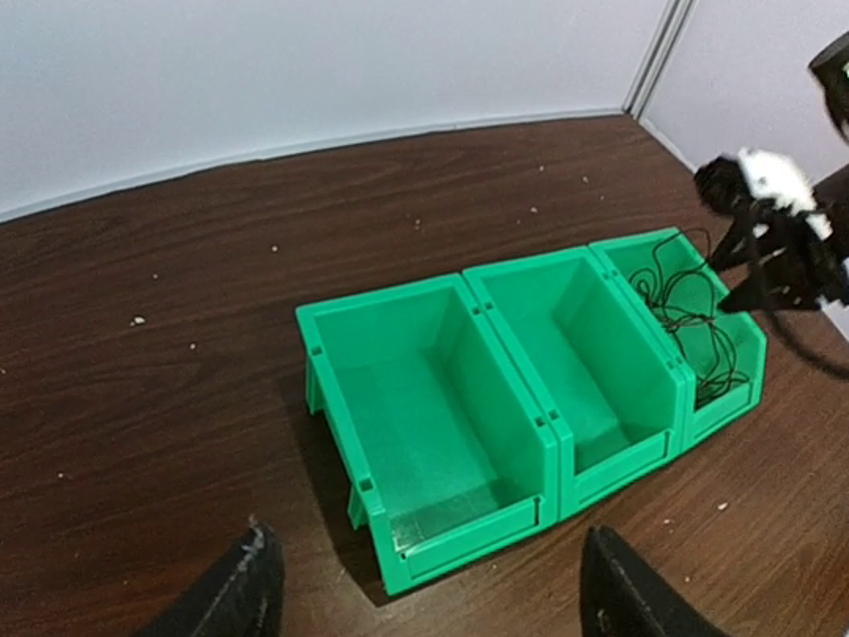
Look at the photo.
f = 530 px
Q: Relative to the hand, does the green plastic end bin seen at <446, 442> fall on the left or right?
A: right
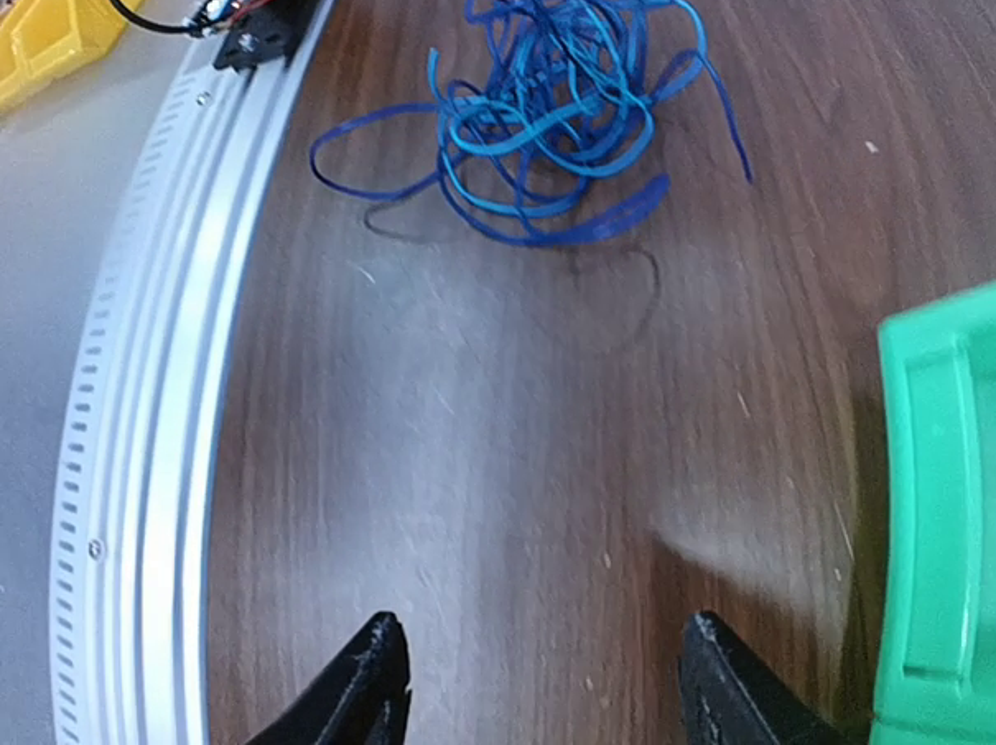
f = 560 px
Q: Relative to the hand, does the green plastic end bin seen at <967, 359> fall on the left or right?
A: right
